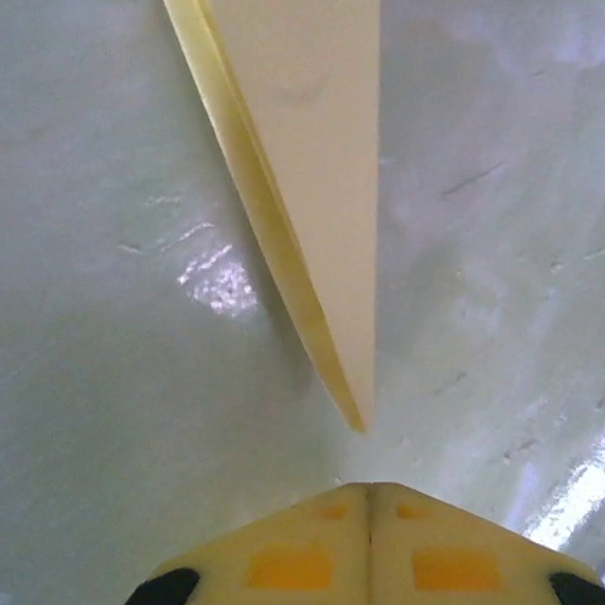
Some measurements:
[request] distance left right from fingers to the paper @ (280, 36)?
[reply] My estimate is 10 mm left.
